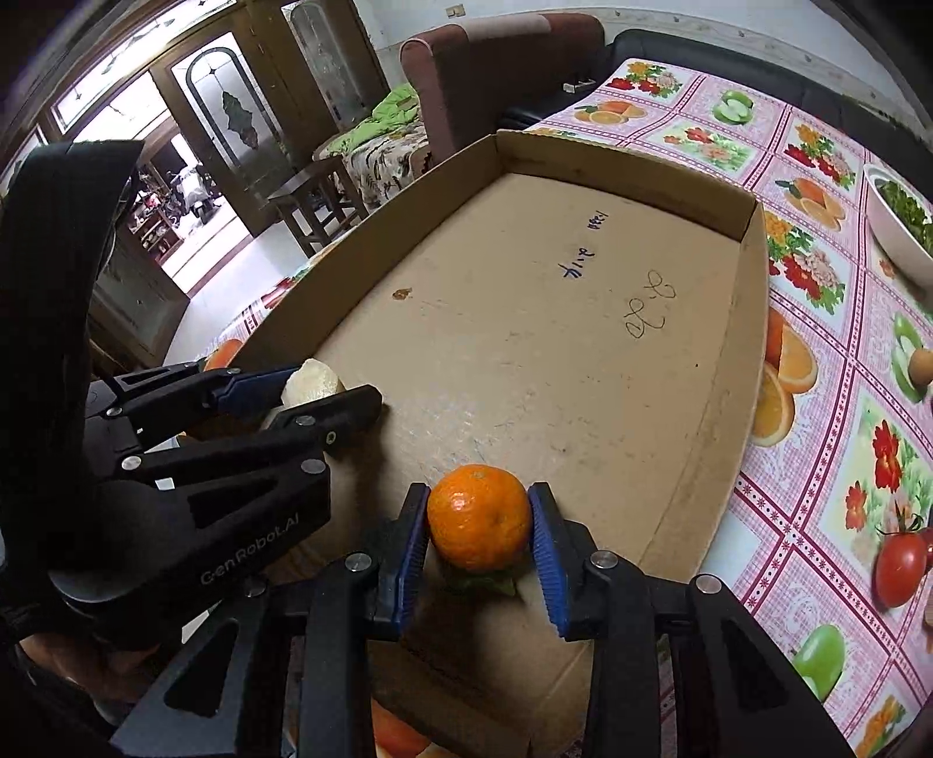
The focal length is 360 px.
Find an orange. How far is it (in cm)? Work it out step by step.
Pixel: (477, 509)
Edges: (430, 527), (530, 507)
Apparent size = sqrt((530 - 430)^2 + (527 - 507)^2) = 102 px
Real size: about 3.1 cm
Depth = focal length * real size / apparent size = 360 * 3.1 / 102 = 10.9 cm
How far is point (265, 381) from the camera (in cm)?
13.9
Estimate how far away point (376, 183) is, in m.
1.596
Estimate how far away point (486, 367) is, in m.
0.159
